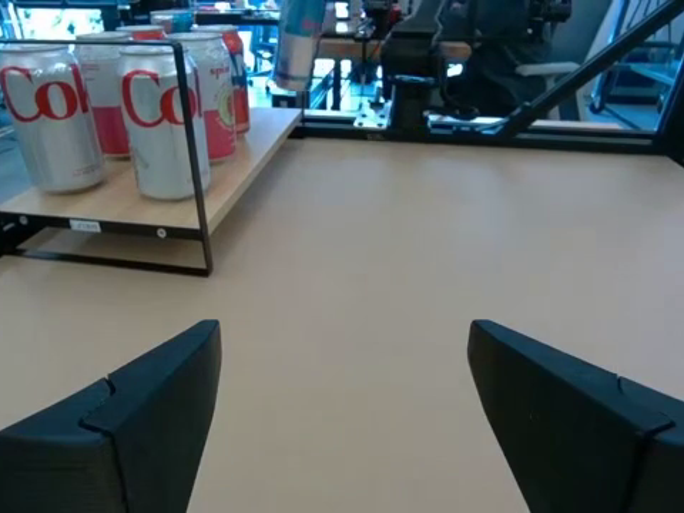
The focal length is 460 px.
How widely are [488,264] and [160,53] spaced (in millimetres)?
327

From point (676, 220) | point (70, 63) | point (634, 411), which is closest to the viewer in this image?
point (634, 411)

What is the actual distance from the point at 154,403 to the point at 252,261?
1.149 feet

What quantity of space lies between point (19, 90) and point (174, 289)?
0.666 feet

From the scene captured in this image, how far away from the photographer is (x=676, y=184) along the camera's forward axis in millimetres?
620

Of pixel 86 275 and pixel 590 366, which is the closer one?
pixel 590 366

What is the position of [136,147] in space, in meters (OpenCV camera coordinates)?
(-0.173, -0.092, 0.374)

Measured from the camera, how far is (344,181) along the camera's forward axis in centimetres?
59.0

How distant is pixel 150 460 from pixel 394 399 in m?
0.234

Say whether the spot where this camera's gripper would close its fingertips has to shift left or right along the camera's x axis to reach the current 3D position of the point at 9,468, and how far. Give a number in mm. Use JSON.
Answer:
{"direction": "left", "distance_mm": 30}

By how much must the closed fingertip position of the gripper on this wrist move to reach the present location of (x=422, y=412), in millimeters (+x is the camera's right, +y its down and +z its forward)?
(47, 73, 168)

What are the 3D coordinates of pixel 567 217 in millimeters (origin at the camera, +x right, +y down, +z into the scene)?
(244, -42, 521)

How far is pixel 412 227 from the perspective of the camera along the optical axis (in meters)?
0.484

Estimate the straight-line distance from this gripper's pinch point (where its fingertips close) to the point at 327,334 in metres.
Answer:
0.227

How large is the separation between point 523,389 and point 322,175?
535 millimetres

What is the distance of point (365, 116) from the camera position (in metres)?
0.790

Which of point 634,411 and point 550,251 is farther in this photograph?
point 550,251

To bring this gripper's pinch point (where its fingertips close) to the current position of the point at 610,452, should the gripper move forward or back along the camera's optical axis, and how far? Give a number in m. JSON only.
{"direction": "back", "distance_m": 0.042}

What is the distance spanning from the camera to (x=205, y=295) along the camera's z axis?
1.197 feet

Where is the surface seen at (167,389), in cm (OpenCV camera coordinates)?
(-2.8, 2.1, 7.1)

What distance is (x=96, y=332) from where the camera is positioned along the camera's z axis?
1.047ft

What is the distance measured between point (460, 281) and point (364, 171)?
0.270 m

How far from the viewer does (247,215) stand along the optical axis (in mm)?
492

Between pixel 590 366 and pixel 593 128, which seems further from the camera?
pixel 593 128

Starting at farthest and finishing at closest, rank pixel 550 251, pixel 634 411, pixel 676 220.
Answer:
pixel 676 220 → pixel 550 251 → pixel 634 411

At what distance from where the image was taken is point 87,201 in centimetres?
39.3

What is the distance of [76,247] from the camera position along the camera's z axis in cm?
41.1
